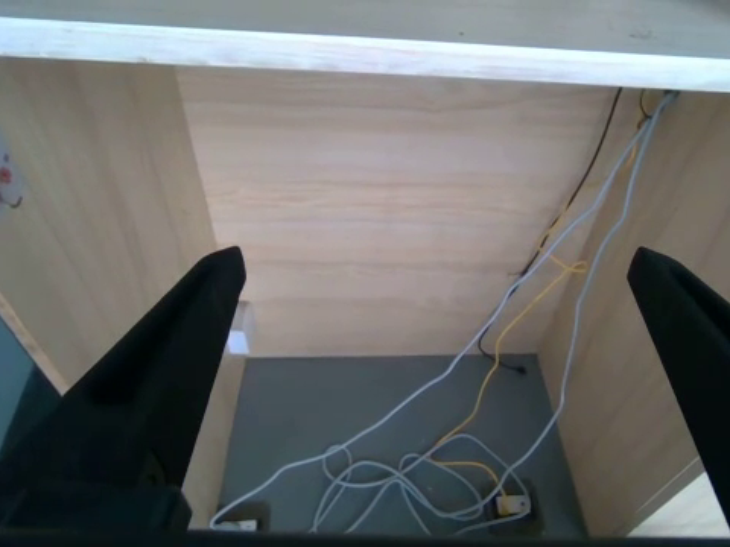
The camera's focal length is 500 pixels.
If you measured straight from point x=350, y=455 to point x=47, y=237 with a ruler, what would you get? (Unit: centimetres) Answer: In the real scene, point x=350, y=455 and point x=47, y=237 are separated by 80.6 cm, point to point.
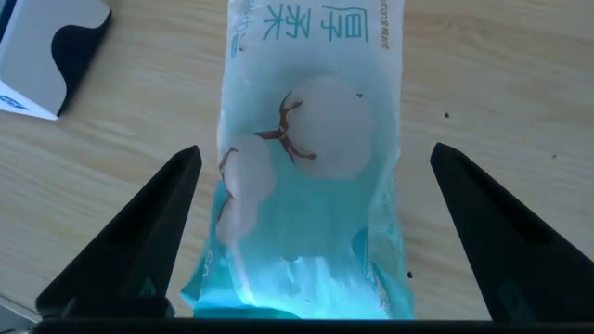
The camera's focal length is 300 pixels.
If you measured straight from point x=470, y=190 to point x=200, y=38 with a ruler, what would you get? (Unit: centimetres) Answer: In the real scene, point x=470, y=190 and point x=200, y=38 are separated by 23.0 cm, point to point.
